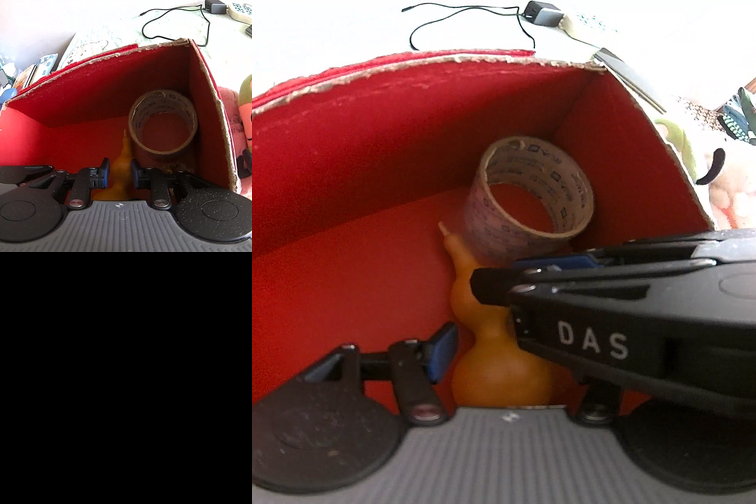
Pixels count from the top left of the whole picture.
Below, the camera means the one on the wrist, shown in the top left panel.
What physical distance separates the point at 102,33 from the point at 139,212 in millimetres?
477

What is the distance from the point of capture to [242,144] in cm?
12.4

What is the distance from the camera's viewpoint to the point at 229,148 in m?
0.07

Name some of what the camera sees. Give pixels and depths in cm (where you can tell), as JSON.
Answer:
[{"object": "white keypad", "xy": [245, 11]}, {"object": "gourd", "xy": [121, 166]}, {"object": "charger", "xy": [214, 6]}, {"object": "box", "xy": [158, 46], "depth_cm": 11.4}]

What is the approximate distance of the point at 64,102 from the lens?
19.8 centimetres

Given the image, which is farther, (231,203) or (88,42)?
(88,42)

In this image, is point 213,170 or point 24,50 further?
point 24,50

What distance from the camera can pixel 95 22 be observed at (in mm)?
421

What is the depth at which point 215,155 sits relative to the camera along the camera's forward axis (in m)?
0.09

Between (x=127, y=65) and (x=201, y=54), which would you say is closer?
(x=201, y=54)

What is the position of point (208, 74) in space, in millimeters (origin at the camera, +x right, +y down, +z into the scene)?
(59, -36, 85)

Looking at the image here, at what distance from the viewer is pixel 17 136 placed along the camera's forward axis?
20.6 cm

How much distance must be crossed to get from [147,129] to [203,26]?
0.32m

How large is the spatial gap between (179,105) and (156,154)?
2.90 inches

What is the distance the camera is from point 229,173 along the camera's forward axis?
6.3 centimetres

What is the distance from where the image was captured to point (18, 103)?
18.6 centimetres

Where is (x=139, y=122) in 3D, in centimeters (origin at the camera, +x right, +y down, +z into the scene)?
(1.9, -0.5, 20.0)

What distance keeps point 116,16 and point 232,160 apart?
53.2cm
